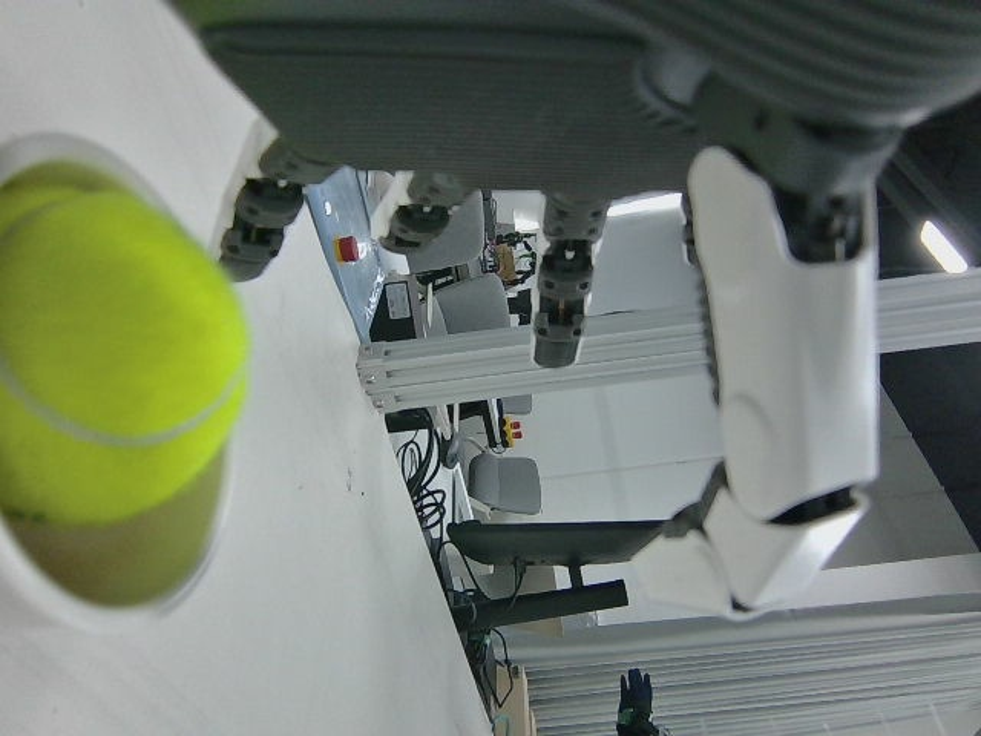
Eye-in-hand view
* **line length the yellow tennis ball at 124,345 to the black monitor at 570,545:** 0.830 meters
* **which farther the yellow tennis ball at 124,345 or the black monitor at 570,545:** The black monitor
